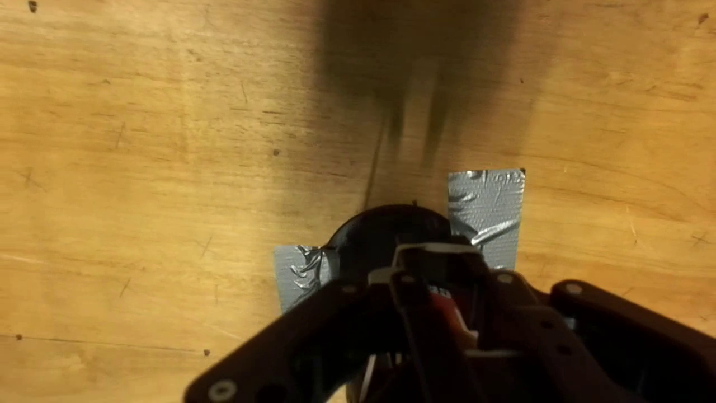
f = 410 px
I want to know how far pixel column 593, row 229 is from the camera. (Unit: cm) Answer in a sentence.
Pixel column 593, row 229 is at a depth of 27.4 cm.
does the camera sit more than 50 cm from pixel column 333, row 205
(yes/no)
No.
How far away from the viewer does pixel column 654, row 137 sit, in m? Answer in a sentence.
The distance from the camera to pixel column 654, row 137 is 0.246 m.
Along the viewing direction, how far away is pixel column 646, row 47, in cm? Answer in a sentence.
Relative to the camera, pixel column 646, row 47 sits at a depth of 22.3 cm.
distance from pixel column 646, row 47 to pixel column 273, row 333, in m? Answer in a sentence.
The Euclidean distance from pixel column 646, row 47 to pixel column 273, row 333 measures 0.246 m.
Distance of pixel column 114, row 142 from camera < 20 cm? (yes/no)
No.
